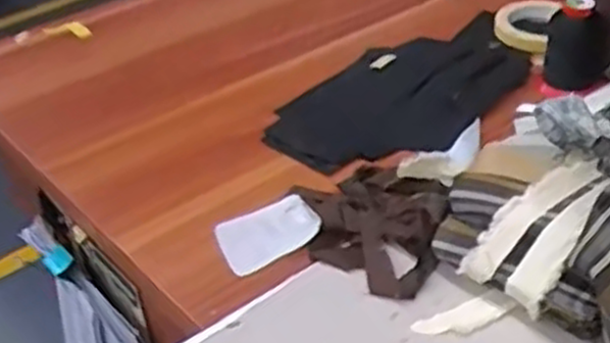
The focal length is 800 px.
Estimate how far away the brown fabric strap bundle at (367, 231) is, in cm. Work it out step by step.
Edges: (288, 193), (447, 193)
True size ≈ 13.3 cm
Size in the image = 447 - 288 = 159 px
Depth = focal length · true size / size in the image = 800 · 13.3 / 159 = 66.9 cm
